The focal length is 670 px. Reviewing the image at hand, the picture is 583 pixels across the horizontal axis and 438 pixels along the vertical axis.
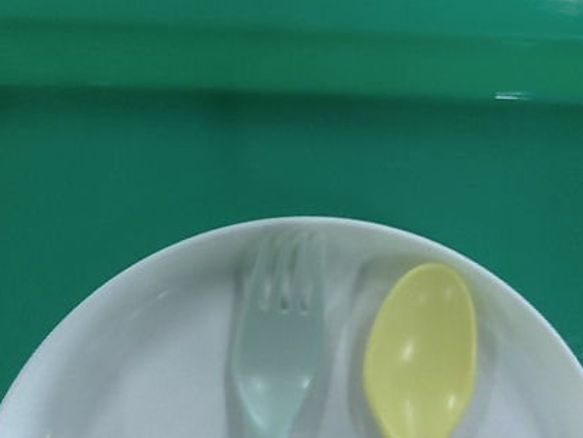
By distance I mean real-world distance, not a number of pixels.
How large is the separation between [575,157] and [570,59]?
35 millimetres

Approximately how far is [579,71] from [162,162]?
0.130 m

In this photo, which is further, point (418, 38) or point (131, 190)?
point (131, 190)

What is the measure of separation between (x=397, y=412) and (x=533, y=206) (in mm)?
79

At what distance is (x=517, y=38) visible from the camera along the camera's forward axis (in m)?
0.180

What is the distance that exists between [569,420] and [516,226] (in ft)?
0.201

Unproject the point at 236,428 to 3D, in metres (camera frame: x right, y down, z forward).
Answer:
(-0.017, 0.063, 0.202)

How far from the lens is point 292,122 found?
21.1 cm

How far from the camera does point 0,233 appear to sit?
0.210 meters

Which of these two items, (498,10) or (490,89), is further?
(490,89)

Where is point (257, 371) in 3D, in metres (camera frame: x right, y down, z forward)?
(-0.010, 0.045, 0.198)

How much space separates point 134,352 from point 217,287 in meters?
0.031

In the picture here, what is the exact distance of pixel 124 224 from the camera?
211mm

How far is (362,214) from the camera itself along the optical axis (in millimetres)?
211

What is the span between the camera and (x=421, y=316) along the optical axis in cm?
19.5

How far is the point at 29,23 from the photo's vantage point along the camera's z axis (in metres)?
0.182

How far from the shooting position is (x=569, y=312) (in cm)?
21.0

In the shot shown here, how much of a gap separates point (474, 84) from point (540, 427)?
108mm

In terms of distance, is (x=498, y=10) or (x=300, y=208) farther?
(x=300, y=208)

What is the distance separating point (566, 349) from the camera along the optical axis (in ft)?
0.614

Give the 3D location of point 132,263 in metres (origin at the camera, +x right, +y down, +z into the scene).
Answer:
(-0.049, 0.014, 0.210)
